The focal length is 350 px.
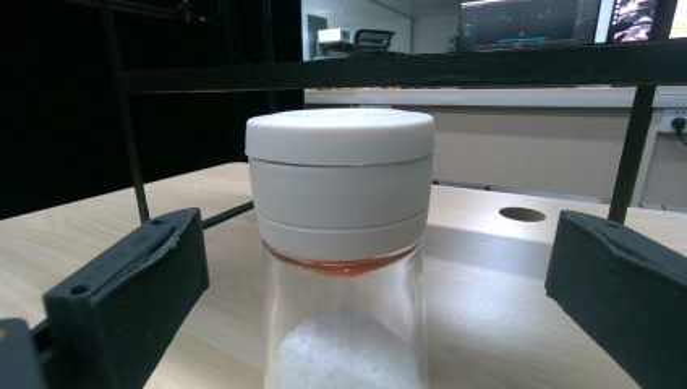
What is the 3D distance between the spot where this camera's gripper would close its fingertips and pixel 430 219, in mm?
285

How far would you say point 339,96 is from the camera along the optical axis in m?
1.749

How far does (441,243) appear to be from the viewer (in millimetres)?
323

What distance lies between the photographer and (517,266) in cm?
28.2

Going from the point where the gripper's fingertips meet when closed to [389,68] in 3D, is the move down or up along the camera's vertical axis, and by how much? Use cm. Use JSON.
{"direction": "up", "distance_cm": 6.9}

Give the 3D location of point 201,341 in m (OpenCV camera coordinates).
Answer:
(-0.083, 0.086, 0.205)

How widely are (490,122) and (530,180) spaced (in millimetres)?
315

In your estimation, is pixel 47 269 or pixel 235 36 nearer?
pixel 47 269

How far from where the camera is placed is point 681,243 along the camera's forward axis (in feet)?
1.059

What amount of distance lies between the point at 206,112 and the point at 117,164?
0.447m

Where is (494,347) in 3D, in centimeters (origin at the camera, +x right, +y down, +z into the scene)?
(8.4, 8.5, 19.4)

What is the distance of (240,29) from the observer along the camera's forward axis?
1.438 metres

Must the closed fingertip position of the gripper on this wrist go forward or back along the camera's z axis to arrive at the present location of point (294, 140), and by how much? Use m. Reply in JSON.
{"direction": "back", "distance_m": 0.042}

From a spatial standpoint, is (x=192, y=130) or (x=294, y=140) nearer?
(x=294, y=140)

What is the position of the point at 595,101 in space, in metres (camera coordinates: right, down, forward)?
(0.950, -0.351, 1.316)

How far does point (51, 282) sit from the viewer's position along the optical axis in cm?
26.9

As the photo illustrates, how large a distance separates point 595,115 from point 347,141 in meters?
1.655

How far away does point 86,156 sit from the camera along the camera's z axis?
1.174 metres

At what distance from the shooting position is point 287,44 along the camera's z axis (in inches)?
53.80

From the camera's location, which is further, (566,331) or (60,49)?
(60,49)

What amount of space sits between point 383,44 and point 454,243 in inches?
94.36

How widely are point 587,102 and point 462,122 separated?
0.478 meters

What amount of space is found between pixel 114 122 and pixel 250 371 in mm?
1347

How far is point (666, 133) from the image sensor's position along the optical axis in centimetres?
127.2

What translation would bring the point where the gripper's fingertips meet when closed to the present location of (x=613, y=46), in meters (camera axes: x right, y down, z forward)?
(0.099, -0.066, 0.028)

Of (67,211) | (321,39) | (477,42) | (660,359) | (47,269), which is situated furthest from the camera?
(321,39)

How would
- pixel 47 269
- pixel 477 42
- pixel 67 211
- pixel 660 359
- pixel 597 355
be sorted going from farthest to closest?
pixel 477 42 > pixel 67 211 > pixel 47 269 > pixel 597 355 > pixel 660 359
